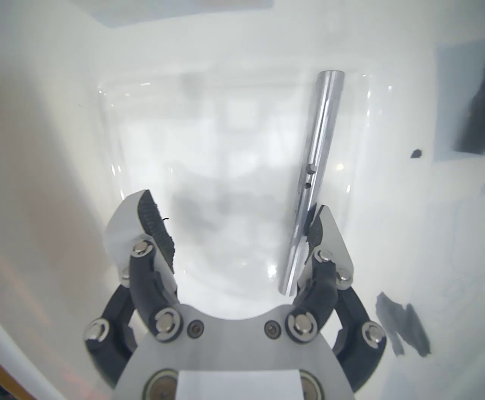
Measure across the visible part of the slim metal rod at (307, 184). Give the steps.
True size ≈ 16.3 cm
Endpoints: (284, 294), (331, 70)
Size in pixels = √((331 − 284)² + (294 − 70)²) = 229 px
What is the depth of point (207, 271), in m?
0.160
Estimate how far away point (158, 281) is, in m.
0.074
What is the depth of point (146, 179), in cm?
13.5
